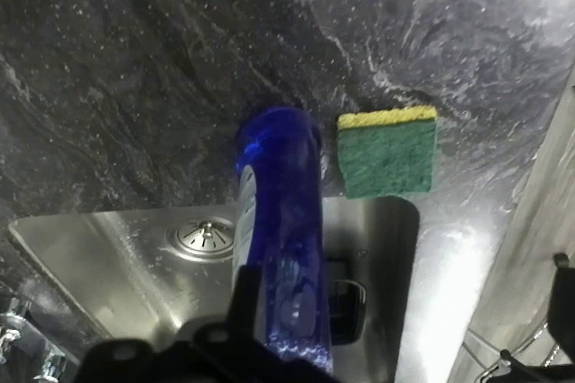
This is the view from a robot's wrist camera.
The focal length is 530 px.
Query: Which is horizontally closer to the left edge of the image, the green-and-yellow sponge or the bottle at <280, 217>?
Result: The bottle
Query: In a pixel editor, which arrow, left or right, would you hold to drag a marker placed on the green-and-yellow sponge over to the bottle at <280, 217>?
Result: Left
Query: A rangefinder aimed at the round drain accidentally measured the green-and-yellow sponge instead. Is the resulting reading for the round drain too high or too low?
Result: Too low
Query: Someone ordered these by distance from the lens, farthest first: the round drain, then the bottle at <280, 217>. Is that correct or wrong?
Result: Correct
